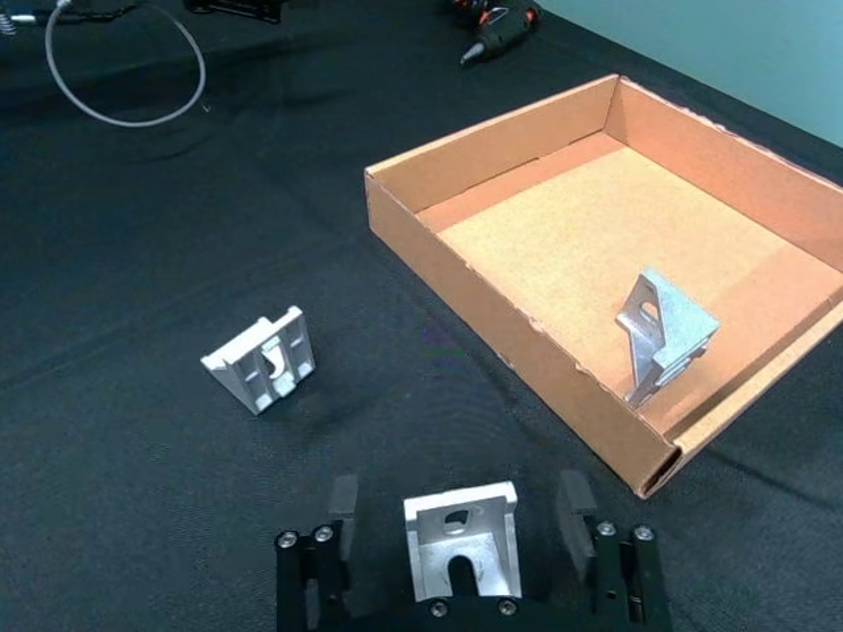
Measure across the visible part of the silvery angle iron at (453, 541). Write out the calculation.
Real span ≈ 3.6 cm
Edge pixels: (408, 544), (517, 538)
Apparent span = √((517 − 408)² + (544 − 538)²) = 109 px
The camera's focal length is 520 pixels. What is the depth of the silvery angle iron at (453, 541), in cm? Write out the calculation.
Depth = focal length × real span / apparent span = 520 × 3.6 / 109 = 17.2 cm
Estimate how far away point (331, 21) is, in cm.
49.8
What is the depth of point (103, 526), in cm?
19.2
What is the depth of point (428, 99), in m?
0.404
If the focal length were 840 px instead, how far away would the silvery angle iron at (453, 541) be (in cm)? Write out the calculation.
Depth = focal length × real span / apparent span = 840 × 3.6 / 109 = 27.7 cm
